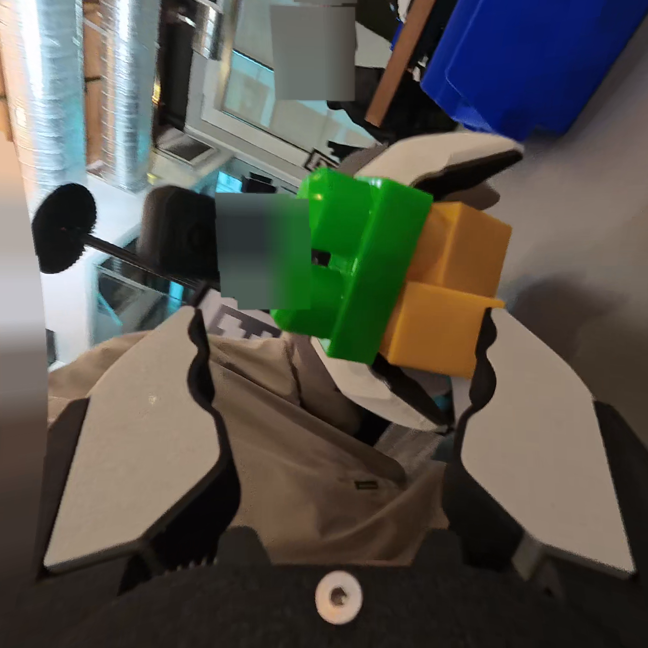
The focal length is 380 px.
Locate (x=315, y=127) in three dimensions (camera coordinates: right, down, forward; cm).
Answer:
(-8.6, -253.5, 504.1)

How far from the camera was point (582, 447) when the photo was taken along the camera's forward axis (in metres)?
0.071

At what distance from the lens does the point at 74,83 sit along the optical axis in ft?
9.001

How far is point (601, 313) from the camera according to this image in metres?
0.177

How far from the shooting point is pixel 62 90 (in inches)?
105.59

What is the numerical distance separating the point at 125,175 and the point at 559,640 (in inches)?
169.38

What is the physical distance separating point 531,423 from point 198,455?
0.067 meters

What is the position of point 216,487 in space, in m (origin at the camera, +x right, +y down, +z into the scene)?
(-0.019, 0.030, 0.070)

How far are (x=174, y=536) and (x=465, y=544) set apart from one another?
0.175 feet

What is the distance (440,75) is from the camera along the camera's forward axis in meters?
0.436

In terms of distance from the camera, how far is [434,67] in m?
0.433

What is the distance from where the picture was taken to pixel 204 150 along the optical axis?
193.74 inches

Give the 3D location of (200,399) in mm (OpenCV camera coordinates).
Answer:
(-29, 18, 93)

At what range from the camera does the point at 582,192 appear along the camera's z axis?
9.17 inches

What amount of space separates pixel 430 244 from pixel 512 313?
0.143 metres

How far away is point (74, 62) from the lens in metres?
2.670

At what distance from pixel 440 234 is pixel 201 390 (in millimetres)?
100

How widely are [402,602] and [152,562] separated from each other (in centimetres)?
4.0
